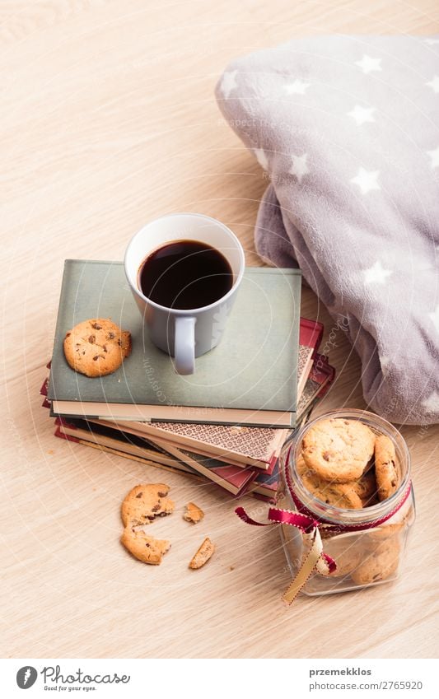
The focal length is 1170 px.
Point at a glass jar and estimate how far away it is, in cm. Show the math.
Position in the image: (349, 528)
Edges: (346, 590), (349, 411)
Size in pixels = √((349 − 346)² + (590 − 411)²) = 179 px
Real size ≈ 12.9 cm
Distance from the camera = focal length × real size / size in pixels = 1170 × 12.9 / 179 = 84.3 cm
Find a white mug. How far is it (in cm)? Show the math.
Position in the image: (174, 320)
Edges: (182, 213), (185, 373)
Size in pixels = √((185 − 182)² + (373 − 213)²) = 160 px
Real size ≈ 11.5 cm
Distance from the camera = focal length × real size / size in pixels = 1170 × 11.5 / 160 = 84.1 cm
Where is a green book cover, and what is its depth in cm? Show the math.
Position in the image: (216, 373)
Edges: (55, 338), (297, 351)
Size in pixels = √((297 − 55)² + (351 − 338)²) = 242 px
Real size ≈ 18.3 cm
Distance from the camera = focal length × real size / size in pixels = 1170 × 18.3 / 242 = 88.5 cm
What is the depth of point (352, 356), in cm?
94.0
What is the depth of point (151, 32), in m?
1.042
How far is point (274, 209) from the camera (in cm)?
96.5
